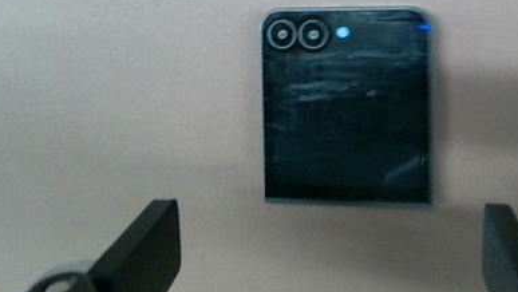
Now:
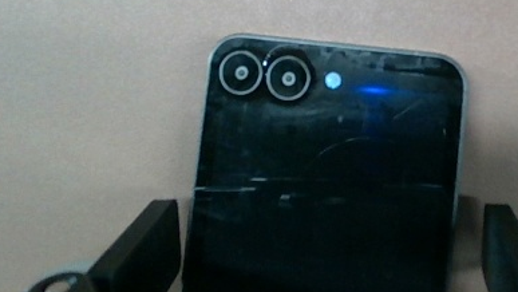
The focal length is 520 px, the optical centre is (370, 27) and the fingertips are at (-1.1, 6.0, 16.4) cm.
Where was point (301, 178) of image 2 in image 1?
[332, 100]
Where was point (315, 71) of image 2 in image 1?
[330, 28]
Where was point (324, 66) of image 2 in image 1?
[336, 23]
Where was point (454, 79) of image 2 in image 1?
[422, 23]
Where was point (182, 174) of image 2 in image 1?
[253, 106]
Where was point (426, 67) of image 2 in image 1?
[403, 17]
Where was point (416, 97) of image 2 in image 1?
[400, 37]
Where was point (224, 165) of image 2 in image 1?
[279, 95]
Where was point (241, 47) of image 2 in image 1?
[280, 17]
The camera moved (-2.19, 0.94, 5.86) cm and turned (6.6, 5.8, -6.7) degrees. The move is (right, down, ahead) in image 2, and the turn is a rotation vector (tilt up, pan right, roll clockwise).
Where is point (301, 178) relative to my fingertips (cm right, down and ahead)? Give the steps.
In image 1: (332, 100)
Lens distortion: small
With the camera's turn undone = (332, 100) rotated by (-6.6, -5.8, 6.7) degrees = (265, 155)
Parallax in x = 265 − 301 = -36 px
Pixels from centre = 265 − 370 = -105 px
Depth = (focal length × move right − pixels from centre × move ahead) / parallax = (520 × (-2.19) − (-105) × 5.86) / (-36) = (-1138.8 − (-615.3)) / (-36) = -523.5 / (-36) = 14.5 cm
Right of the camera = (x − centre x) × depth / focal length = (301 − 370) × 14.5 / 520 = -1.9 cm
Down from the camera = (y − centre y) × depth / focal length = (178 − 27) × 14.5 / 520 = 4.2 cm
From the fingertips = (right, down, depth) − fingertips = (-1.9, 4.2, 14.5) − (-1.1, 6.0, 16.4) = (-0.8, -1.8, -1.9) cm
Between the fingers? no
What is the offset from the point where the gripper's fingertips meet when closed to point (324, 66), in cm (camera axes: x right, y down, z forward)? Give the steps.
In image 1: (336, 23)
Lens distortion: small
With the camera's turn undone = (336, 23) rotated by (-6.6, -5.8, 6.7) degrees = (280, 76)
Parallax in x = 280 − 324 = -44 px
Pixels from centre = 280 − 370 = -90 px
Depth = (focal length × move right − pixels from centre × move ahead) / parallax = (520 × (-2.19) − (-90) × 5.86) / (-44) = (-1138.8 − (-527.4)) / (-44) = -611.4 / (-44) = 13.9 cm
Right of the camera = (x − centre x) × depth / focal length = (324 − 370) × 13.9 / 520 = -1.2 cm
Down from the camera = (y − centre y) × depth / focal length = (66 − 27) × 13.9 / 520 = 1.0 cm
From the fingertips = (right, down, depth) − fingertips = (-1.2, 1.0, 13.9) − (-1.1, 6.0, 16.4) = (-0.1, -5.0, -2.5) cm
Between the fingers? no
